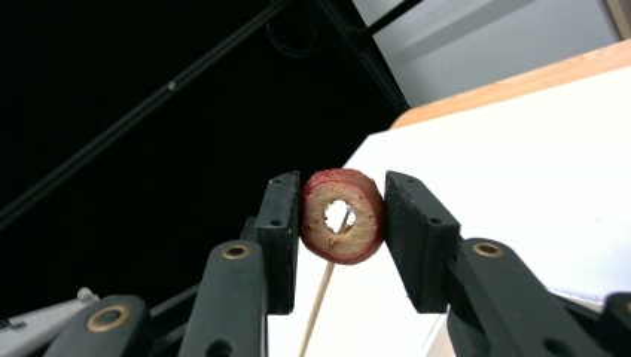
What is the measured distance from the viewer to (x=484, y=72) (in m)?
1.567

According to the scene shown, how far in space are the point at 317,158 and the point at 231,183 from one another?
0.442m

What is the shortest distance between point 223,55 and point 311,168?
624 millimetres

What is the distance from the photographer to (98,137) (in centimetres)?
106.9

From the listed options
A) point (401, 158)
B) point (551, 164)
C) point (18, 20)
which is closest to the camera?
point (551, 164)

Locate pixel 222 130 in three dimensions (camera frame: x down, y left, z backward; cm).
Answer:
(-19.7, 38.0, -132.9)

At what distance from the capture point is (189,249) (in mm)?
1243

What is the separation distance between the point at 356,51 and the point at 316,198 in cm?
157.1

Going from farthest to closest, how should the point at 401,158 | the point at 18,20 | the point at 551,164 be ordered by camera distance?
the point at 18,20
the point at 401,158
the point at 551,164

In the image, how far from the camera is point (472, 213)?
274 mm

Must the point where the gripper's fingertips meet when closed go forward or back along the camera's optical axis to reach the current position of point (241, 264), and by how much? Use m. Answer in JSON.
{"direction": "back", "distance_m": 0.047}

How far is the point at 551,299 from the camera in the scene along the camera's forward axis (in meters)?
0.055

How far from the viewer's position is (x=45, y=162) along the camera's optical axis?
39.60 inches

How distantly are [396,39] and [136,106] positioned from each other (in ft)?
4.363

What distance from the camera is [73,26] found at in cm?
106.2

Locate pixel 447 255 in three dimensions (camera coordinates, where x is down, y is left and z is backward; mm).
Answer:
(18, -30, -74)

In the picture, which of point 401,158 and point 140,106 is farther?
point 140,106

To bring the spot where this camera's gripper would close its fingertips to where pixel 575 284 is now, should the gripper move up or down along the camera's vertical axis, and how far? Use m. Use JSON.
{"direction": "down", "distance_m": 0.053}

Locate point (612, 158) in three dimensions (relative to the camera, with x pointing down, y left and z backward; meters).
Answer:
(-0.014, -0.207, -0.223)

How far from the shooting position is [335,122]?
5.346ft

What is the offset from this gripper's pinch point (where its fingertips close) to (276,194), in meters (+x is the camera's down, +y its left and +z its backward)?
(-0.002, 0.020, 0.020)

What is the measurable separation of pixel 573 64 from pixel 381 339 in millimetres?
383

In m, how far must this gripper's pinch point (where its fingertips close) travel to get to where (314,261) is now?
0.295

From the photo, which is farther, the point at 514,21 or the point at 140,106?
the point at 514,21

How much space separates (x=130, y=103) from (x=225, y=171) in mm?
419

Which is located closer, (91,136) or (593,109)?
(593,109)

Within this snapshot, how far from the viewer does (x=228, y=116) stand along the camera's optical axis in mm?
1344
